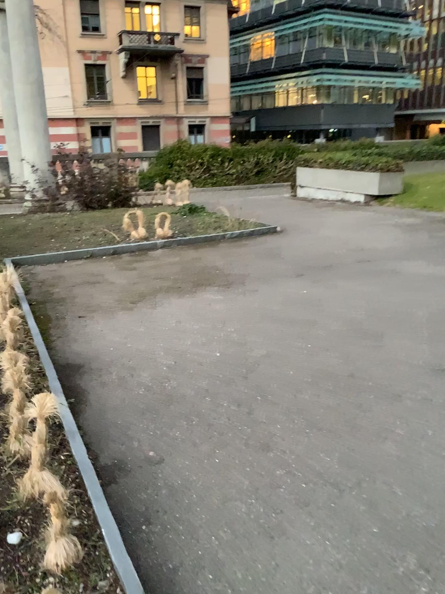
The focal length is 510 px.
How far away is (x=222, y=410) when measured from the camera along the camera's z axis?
9.08ft

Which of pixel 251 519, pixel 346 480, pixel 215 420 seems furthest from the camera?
pixel 215 420

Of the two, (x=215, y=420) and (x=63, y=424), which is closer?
(x=63, y=424)

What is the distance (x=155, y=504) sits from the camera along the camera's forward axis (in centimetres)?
209

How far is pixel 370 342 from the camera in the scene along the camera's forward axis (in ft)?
11.6

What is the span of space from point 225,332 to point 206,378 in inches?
27.5

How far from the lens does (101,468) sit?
90.6 inches

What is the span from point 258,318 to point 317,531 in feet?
7.19

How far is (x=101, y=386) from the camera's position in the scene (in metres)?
3.06

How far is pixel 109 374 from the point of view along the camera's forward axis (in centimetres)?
321

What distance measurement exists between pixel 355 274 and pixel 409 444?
8.96ft

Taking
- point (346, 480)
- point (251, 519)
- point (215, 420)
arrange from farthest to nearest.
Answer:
point (215, 420), point (346, 480), point (251, 519)

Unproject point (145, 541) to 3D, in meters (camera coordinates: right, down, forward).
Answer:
(-0.28, 0.90, 1.91)

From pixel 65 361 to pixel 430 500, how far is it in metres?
2.31

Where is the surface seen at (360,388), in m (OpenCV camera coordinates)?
(0.79, 0.52, 2.93)

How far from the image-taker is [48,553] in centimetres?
179

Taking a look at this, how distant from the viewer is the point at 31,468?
2103 mm

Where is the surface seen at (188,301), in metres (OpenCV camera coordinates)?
(-0.29, 0.04, 4.44)

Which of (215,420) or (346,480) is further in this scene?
(215,420)

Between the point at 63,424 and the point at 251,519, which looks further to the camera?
the point at 63,424

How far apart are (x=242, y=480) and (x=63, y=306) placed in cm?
272

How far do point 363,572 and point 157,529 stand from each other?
76 cm

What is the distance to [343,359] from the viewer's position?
130 inches
